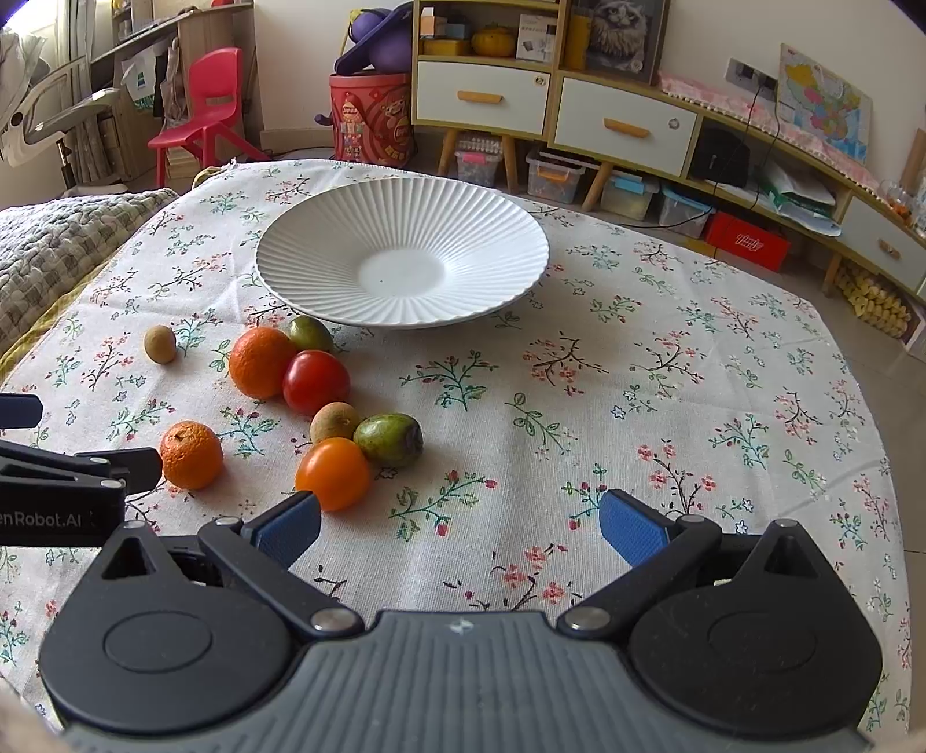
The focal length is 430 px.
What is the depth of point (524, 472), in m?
0.221
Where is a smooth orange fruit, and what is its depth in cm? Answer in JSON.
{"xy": [333, 471], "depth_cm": 18.7}
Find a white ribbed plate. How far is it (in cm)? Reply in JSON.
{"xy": [410, 252], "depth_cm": 33.8}
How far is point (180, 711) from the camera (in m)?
0.031
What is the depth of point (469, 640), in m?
0.052
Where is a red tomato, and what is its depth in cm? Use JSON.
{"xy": [316, 380], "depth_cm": 22.1}
